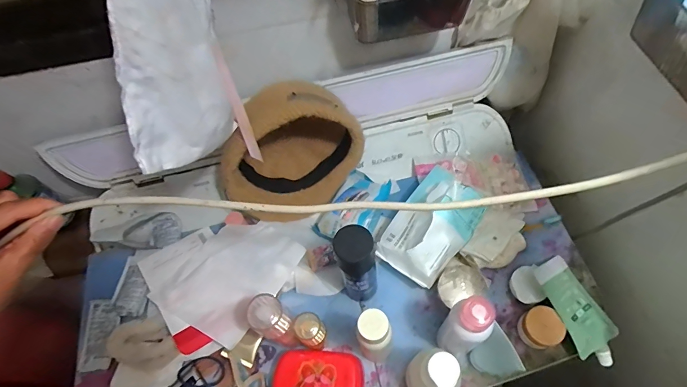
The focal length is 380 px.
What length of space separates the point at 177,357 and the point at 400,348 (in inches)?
13.67

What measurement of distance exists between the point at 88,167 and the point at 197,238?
0.231 metres

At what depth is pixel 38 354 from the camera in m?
1.102

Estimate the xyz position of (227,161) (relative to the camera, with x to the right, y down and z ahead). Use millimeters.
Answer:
(-173, -47, 583)

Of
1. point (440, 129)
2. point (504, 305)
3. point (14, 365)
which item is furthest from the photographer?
point (14, 365)

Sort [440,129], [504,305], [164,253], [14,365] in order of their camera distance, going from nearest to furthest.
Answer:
[504,305] → [164,253] → [440,129] → [14,365]

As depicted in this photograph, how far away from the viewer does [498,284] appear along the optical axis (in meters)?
0.609

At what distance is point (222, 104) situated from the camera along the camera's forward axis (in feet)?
1.490

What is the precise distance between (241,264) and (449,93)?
0.486 metres

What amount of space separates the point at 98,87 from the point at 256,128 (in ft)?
0.974

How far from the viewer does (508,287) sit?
60.3 cm

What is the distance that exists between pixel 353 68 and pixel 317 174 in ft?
0.649

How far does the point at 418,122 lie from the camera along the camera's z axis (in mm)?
734

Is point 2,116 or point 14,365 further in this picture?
point 14,365

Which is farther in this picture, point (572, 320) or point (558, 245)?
point (558, 245)

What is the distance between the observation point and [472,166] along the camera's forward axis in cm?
69.8

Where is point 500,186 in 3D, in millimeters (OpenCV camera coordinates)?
(284, -13, 671)

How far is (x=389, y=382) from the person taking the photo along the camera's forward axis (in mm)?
560

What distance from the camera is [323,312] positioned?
2.052ft

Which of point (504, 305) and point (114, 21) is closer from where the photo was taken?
point (114, 21)

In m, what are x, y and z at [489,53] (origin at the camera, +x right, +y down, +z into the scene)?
(0.265, -0.253, 0.681)

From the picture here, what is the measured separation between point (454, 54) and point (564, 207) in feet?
1.099

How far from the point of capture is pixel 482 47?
67.6 cm
